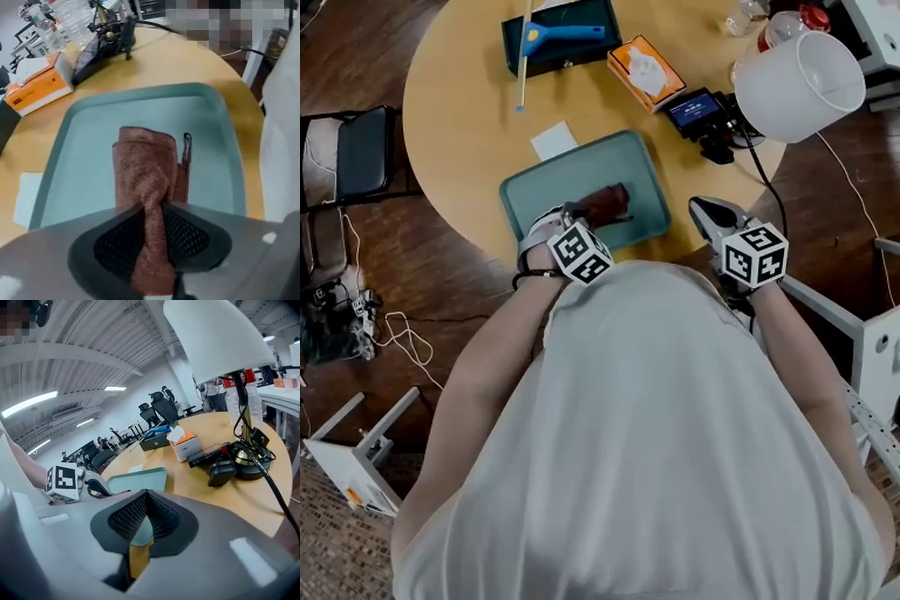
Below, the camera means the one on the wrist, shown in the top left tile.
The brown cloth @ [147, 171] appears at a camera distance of 132 mm.
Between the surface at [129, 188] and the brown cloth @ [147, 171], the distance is 23 mm.
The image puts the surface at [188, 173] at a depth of 149 mm.
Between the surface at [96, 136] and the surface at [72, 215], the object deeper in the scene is the surface at [96, 136].
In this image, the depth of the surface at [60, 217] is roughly 137 mm.
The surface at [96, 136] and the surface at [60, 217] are 124 mm apart.
